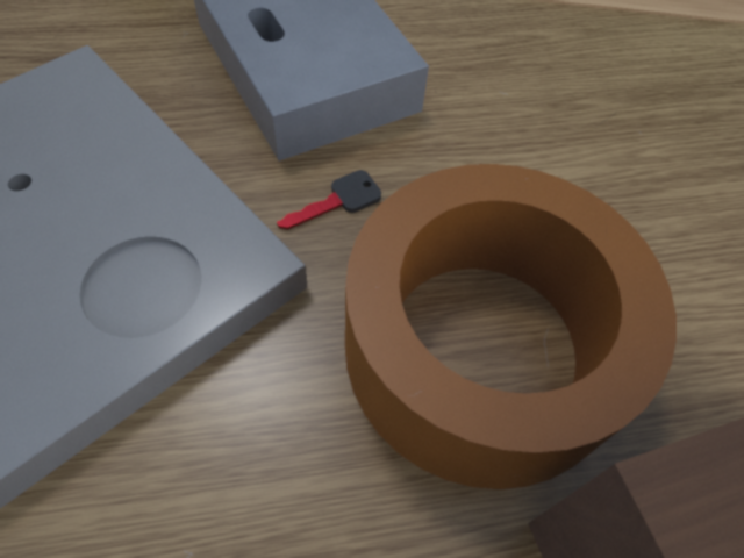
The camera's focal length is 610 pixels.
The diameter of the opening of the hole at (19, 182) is 1.0 centimetres.
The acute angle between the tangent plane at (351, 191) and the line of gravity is 90°.
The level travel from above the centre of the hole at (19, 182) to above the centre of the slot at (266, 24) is 13.7 centimetres.
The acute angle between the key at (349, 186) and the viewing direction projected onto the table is 55°.
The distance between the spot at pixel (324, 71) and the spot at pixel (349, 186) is 5.6 centimetres.
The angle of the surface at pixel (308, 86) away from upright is 90°.
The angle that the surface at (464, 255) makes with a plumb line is 0°.
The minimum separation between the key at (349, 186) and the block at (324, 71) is 2.4 centimetres.
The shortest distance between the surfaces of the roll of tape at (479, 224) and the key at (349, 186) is 2.9 centimetres.
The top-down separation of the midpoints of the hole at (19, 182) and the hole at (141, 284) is 7.8 centimetres.
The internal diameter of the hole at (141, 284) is 4.6 centimetres.
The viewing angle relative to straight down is 32°.
